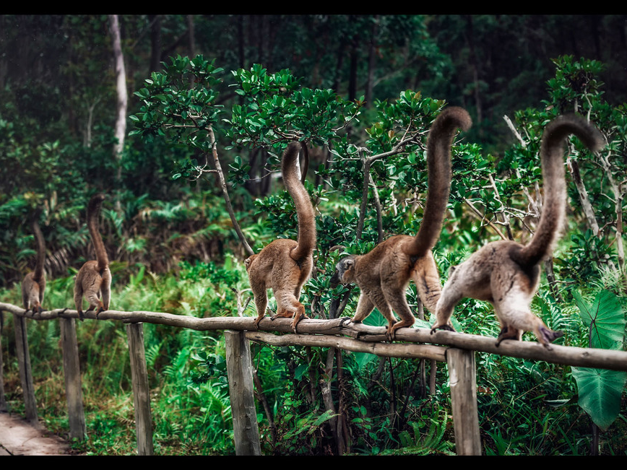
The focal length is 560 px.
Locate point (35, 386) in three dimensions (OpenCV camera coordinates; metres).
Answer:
(-4.00, 2.19, 8.08)

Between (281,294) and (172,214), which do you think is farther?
(172,214)

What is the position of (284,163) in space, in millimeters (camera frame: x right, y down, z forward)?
(-186, -454, 3556)

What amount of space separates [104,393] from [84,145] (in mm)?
10101

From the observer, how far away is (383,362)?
4623 millimetres

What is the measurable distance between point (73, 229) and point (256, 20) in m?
7.36

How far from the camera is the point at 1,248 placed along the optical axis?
37.3 feet

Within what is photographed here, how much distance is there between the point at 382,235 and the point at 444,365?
4.87 feet

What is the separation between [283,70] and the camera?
448 centimetres

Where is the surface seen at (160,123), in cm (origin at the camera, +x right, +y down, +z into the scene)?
(-126, -92, 463)

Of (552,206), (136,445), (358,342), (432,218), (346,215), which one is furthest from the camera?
(136,445)

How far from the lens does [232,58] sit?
14.4 m

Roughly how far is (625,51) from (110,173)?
42.9 feet

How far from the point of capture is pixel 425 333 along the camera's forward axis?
110 inches

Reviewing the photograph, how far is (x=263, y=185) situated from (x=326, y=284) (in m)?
9.10

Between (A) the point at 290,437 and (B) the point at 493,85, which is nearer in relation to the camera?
(A) the point at 290,437

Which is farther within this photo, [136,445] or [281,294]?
[136,445]

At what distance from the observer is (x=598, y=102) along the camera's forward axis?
18.3 feet

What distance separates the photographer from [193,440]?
585 cm

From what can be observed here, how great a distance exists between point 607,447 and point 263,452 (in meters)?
2.71

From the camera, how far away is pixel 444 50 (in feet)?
59.1

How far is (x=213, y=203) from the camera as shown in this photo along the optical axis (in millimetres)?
12416

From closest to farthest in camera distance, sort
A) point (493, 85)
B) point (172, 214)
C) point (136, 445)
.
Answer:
1. point (136, 445)
2. point (172, 214)
3. point (493, 85)
